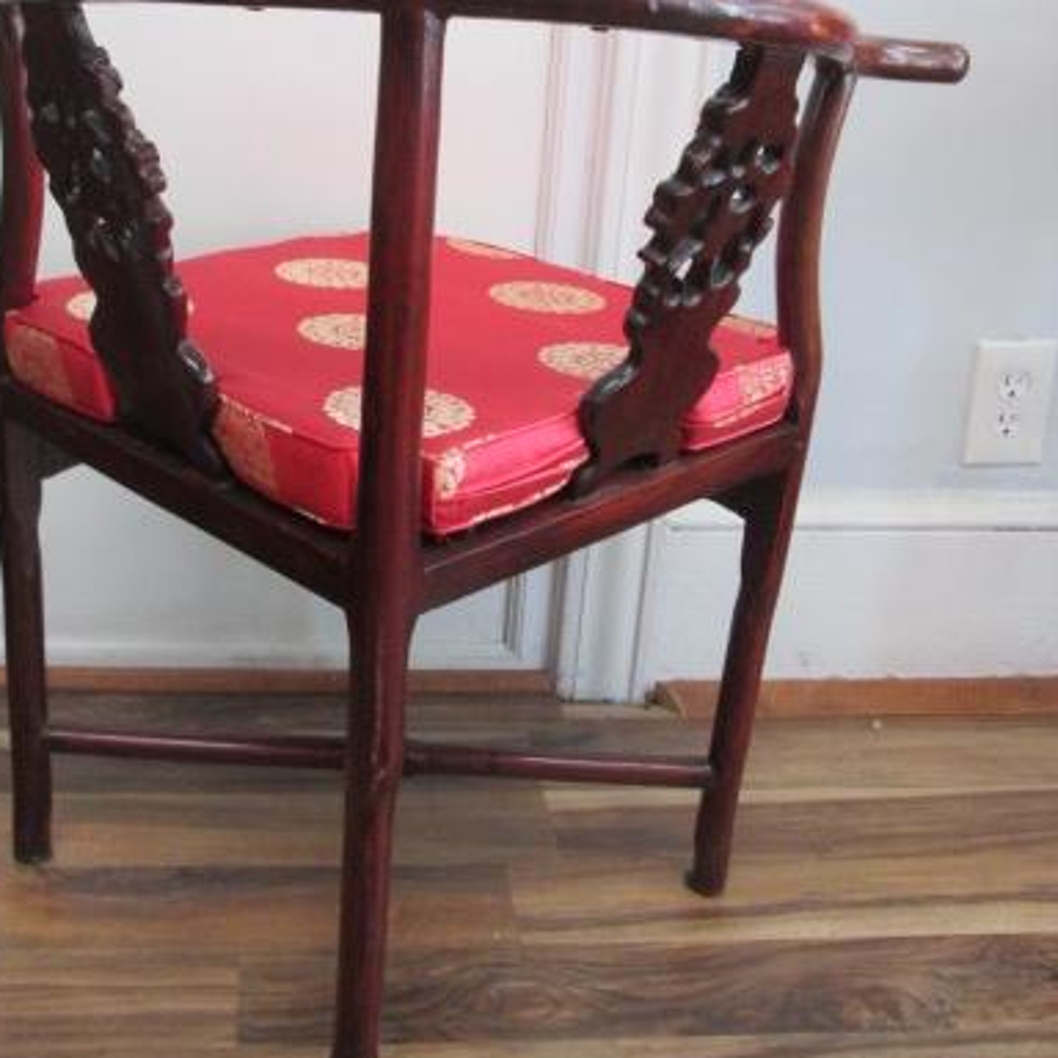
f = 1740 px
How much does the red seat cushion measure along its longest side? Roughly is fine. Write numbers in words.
Fifty-five centimetres

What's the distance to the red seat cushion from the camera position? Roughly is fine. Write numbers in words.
One hundred eighteen centimetres

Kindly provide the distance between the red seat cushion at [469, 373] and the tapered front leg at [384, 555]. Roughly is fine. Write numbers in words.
Eighteen centimetres

